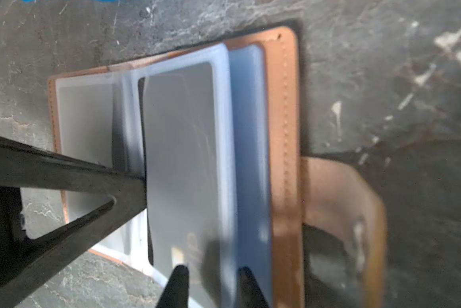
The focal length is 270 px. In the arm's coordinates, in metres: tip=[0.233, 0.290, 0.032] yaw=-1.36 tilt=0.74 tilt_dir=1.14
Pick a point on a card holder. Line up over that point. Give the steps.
Card holder: pixel (284, 135)
Spot straight below the gripper: (216, 273)
Error right in the image ≈ 0.021 m
Error up in the image ≈ 0.048 m
Image right, in the arm's axes = (cos(yaw), sin(yaw)) = (cos(-1.36), sin(-1.36)) = (0.209, -0.978)
Image up, in the arm's axes = (-sin(yaw), cos(yaw)) = (0.978, 0.209)
Move = error right * image right + error up * image up = 0.021 * (0.209, -0.978) + 0.048 * (0.978, 0.209) = (0.051, -0.011) m
Goal = tip + move = (0.233, 0.290) + (0.051, -0.011) = (0.284, 0.279) m
Distance to move = sqrt(0.051^2 + (-0.011)^2) = 0.052 m
Lined up before the move (within 0.02 m)? 0.052 >= 0.02, so no
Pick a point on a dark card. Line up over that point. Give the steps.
Dark card: pixel (181, 156)
Spot straight below the gripper: (216, 273)
Error right in the image ≈ -0.018 m
Error up in the image ≈ 0.039 m
Image right, in the arm's axes = (cos(yaw), sin(yaw)) = (cos(-1.36), sin(-1.36)) = (0.209, -0.978)
Image up, in the arm's axes = (-sin(yaw), cos(yaw)) = (0.978, 0.209)
Move = error right * image right + error up * image up = -0.018 * (0.209, -0.978) + 0.039 * (0.978, 0.209) = (0.034, 0.026) m
Goal = tip + move = (0.233, 0.290) + (0.034, 0.026) = (0.267, 0.316) m
Distance to move = sqrt(0.034^2 + 0.026^2) = 0.043 m
Lined up before the move (within 0.02 m)? 0.043 >= 0.02, so no
